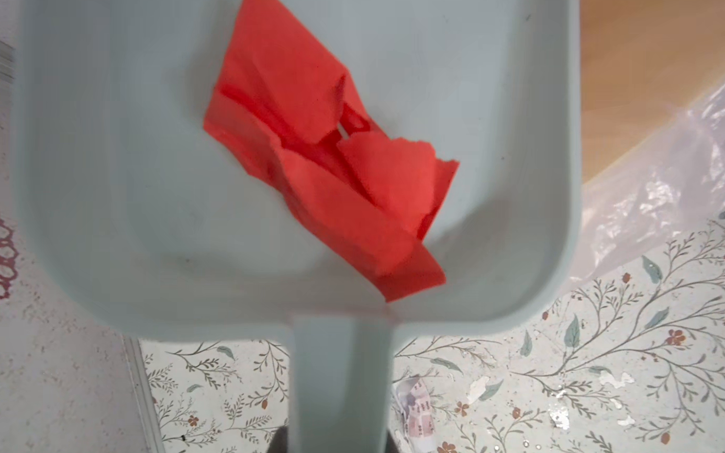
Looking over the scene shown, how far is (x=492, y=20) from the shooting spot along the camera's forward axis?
0.108 meters

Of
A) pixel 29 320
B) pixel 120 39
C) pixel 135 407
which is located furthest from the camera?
pixel 135 407

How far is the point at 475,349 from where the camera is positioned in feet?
1.283

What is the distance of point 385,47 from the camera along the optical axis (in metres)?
0.103

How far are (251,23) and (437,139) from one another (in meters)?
0.058

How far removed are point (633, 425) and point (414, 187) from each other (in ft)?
1.364

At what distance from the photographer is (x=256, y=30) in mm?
91

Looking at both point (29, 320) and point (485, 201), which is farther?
point (29, 320)

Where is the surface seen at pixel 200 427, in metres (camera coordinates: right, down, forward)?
(-0.209, 0.243, 0.425)

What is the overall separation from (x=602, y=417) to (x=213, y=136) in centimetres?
44.5

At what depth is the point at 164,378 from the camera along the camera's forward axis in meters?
0.437

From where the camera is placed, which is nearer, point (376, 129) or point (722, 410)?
point (376, 129)

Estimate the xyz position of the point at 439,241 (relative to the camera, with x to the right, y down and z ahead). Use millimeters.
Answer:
(21, 4, 103)

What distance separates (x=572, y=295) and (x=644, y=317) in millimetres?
65

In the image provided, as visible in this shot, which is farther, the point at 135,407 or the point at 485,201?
the point at 135,407

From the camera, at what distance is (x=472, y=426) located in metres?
0.385

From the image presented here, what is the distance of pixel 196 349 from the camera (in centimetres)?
43.5

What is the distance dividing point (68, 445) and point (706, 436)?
0.682 meters

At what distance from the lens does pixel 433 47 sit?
4.17 inches

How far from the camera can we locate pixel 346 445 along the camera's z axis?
0.071m

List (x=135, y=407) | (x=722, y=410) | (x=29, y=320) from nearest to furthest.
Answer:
(x=722, y=410) < (x=29, y=320) < (x=135, y=407)

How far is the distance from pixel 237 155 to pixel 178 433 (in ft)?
1.572

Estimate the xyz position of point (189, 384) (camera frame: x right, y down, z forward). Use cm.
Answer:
(-22.7, 19.3, 43.2)
